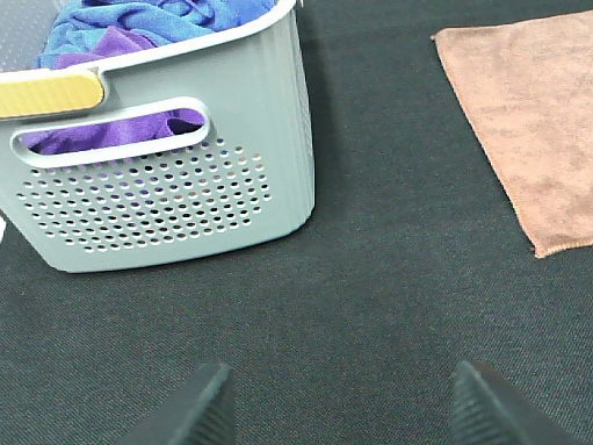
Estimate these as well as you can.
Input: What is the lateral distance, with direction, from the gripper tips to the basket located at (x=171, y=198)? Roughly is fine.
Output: left: 0.12 m
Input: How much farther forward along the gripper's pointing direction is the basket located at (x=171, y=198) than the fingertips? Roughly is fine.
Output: 0.29 m
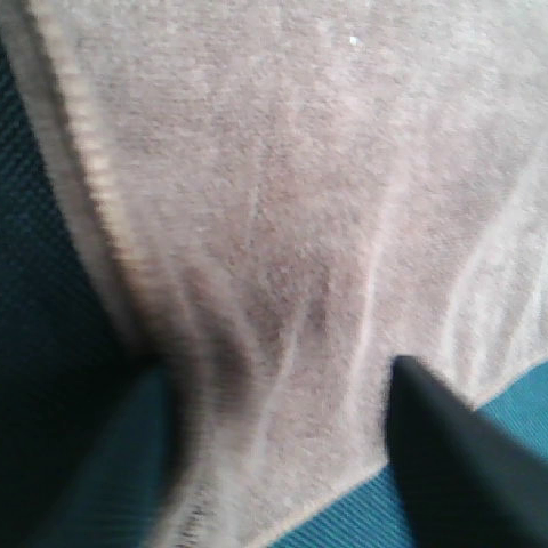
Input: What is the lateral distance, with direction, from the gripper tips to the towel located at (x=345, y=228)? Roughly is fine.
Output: right: 0.02 m
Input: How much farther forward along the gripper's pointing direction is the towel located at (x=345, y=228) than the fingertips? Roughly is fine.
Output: 0.04 m
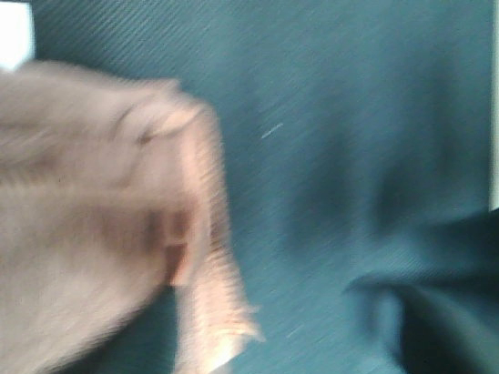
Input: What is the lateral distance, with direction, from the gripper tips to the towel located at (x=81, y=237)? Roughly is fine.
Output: left: 0.07 m
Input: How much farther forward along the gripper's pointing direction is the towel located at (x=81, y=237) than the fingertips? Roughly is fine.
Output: 0.05 m
